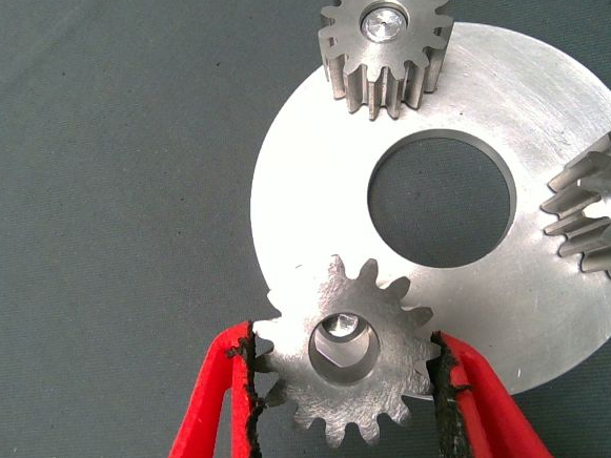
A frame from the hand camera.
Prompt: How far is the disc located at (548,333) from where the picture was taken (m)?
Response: 0.128

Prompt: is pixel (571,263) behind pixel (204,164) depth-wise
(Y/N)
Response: N

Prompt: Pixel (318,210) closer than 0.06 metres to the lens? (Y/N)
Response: N

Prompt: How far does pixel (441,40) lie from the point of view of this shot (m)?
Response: 0.125

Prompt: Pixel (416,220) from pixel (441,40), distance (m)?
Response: 0.059

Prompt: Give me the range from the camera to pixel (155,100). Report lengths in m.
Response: 0.174

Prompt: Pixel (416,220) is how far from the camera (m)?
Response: 0.148

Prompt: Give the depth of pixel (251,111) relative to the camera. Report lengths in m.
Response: 0.166

